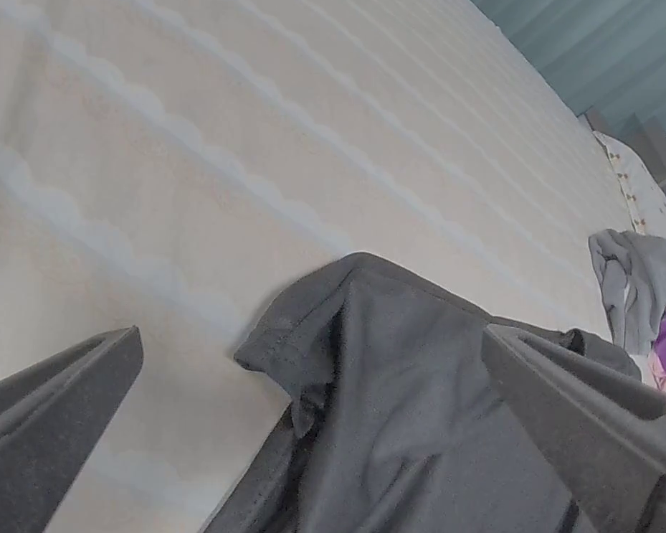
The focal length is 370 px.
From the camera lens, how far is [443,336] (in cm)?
23.2

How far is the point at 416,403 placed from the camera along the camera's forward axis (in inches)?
8.06

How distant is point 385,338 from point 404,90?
275 mm

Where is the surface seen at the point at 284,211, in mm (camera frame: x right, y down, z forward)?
(-28, -31, 214)

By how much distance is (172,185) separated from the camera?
17.5cm

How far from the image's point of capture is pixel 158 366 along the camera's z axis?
0.493 feet

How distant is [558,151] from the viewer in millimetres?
682

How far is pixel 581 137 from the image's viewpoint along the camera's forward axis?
3.149ft

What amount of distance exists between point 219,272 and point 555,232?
481 millimetres

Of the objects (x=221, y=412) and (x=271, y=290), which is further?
(x=271, y=290)

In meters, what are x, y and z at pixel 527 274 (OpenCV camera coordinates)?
(0.206, 0.016, 0.379)

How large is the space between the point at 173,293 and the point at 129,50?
14.6 centimetres

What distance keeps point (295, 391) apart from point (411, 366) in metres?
0.07

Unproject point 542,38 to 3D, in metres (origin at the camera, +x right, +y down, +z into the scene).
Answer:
(0.848, -0.833, 1.151)

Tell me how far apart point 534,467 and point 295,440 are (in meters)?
0.23

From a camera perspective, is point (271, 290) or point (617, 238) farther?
point (617, 238)

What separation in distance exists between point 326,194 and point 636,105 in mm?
1885

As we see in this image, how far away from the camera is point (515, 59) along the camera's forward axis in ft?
2.77

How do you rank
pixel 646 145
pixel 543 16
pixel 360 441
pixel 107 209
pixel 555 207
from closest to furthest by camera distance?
pixel 107 209 → pixel 360 441 → pixel 555 207 → pixel 543 16 → pixel 646 145

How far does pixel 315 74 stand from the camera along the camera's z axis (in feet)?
0.90

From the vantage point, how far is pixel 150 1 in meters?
0.19

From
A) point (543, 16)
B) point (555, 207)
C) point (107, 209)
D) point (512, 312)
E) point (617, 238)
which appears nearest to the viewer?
point (107, 209)
